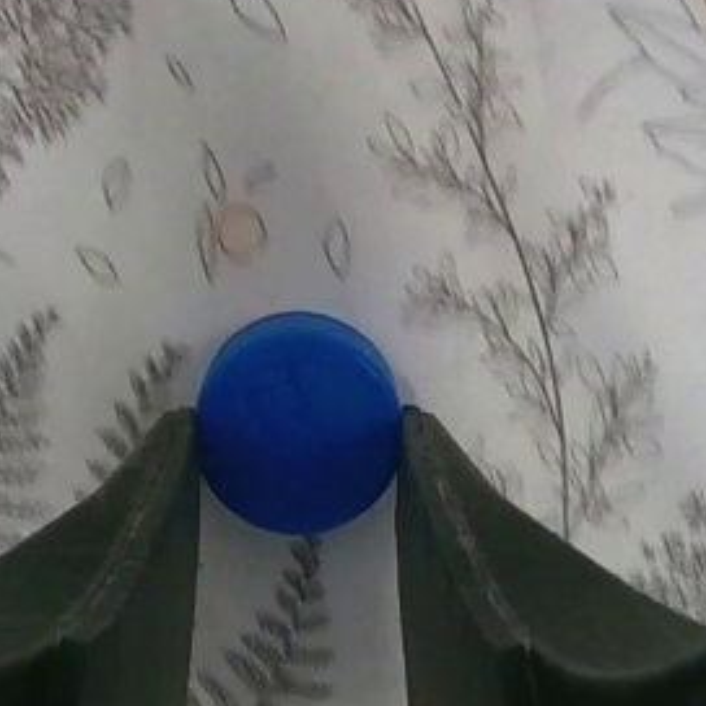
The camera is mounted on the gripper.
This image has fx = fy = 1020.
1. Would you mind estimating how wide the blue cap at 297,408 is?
1.1 in
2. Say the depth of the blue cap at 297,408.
5.6 in
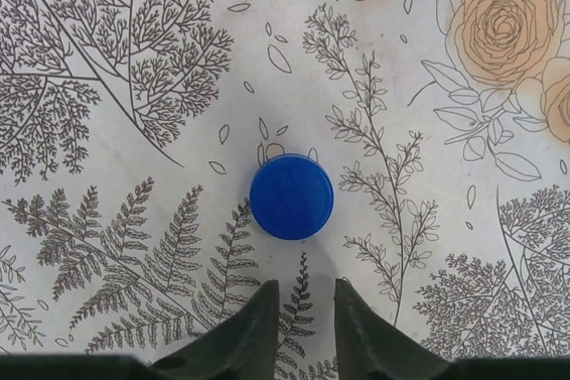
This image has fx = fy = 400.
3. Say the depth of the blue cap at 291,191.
5.6 in
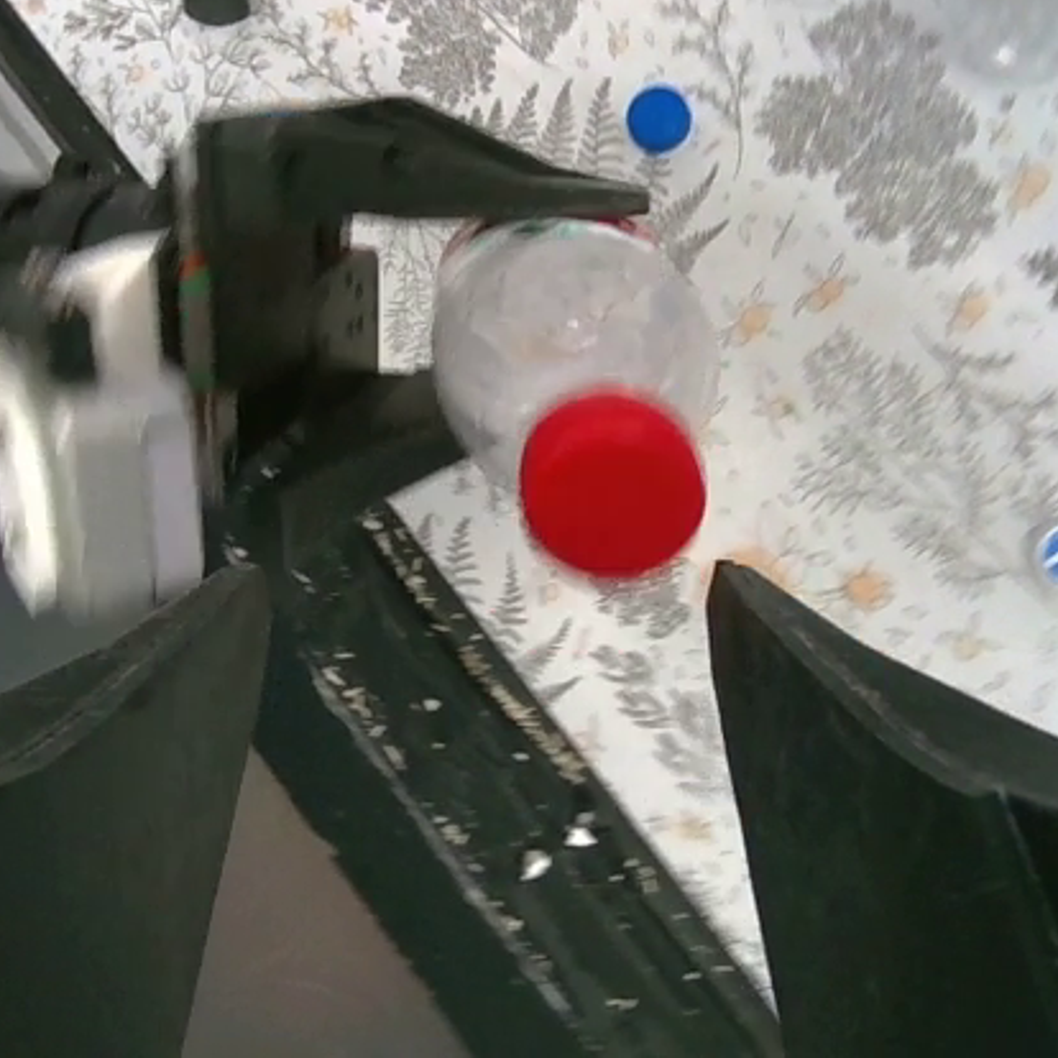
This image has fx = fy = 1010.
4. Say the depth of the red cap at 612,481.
6.5 in
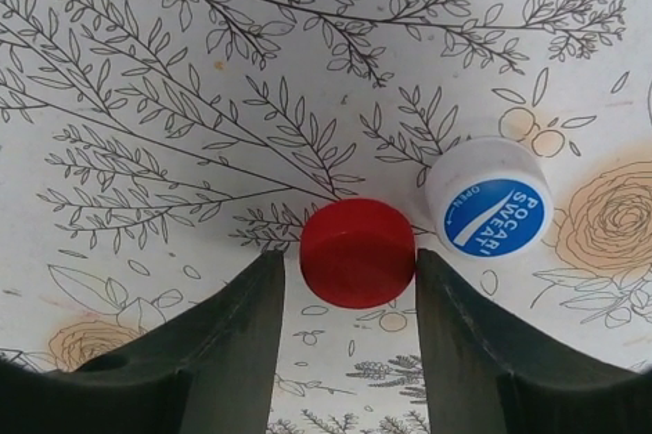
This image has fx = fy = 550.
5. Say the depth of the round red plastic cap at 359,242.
5.4 in
